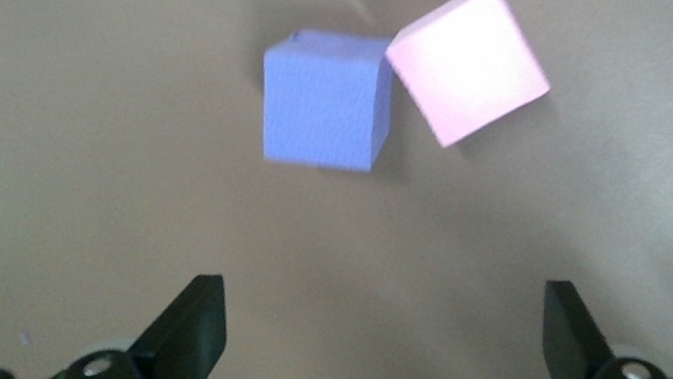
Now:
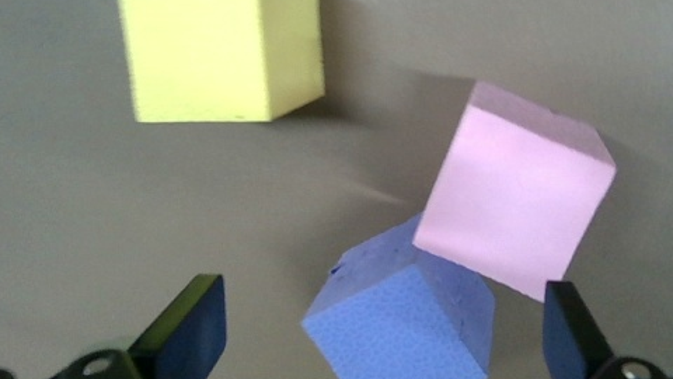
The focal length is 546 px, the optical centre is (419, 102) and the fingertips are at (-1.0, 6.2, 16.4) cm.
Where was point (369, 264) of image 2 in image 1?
[334, 46]
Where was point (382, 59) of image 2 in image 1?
out of view
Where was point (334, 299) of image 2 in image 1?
[299, 52]
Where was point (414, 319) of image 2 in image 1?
[350, 100]
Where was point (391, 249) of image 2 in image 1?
[354, 47]
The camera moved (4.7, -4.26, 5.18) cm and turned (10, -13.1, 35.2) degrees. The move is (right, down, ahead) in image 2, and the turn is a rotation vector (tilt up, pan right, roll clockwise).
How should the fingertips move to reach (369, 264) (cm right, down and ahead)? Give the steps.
In image 1: (334, 46)
Lens distortion: small
With the camera's turn undone = (334, 46) rotated by (-10, 13.1, -35.2) degrees = (464, 158)
Disparity in y = 158 - 264 = -106 px
Pixels from centre = 158 - 102 = 56 px
Depth = (focal length × move down - pixels from centre × move ahead) / disparity = (546 × (-4.26) - 56 × 5.18) / (-106) = (-2325.96 - 290.08) / (-106) = -2616.04 / (-106) = 24.7 cm
Right of the camera = (x - centre x) × depth / focal length = (369 - 419) × 24.7 / 546 = -2.3 cm
Down from the camera = (y - centre y) × depth / focal length = (264 - 102) × 24.7 / 546 = 7.3 cm
Offset = (right, down, depth) - fingertips = (-2.3, 7.3, 24.7) - (-1.0, 6.2, 16.4) = (-1.3, 1.1, 8.3) cm
Between the fingers? no
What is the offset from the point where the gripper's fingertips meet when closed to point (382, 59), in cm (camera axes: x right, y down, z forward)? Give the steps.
In image 1: out of view, so can't triangulate
Depth by eye ≈ 26.9 cm
Right of the camera = (x - centre x) × depth / focal length = (382 - 419) × 26.9 / 546 = -1.8 cm
Down from the camera = (y - centre y) × depth / focal length = (59 - 102) × 26.9 / 546 = -2.1 cm
Offset = (right, down, depth) - fingertips = (-1.8, -2.1, 26.9) - (-1.0, 6.2, 16.4) = (-0.8, -8.3, 10.5) cm
Between the fingers? no
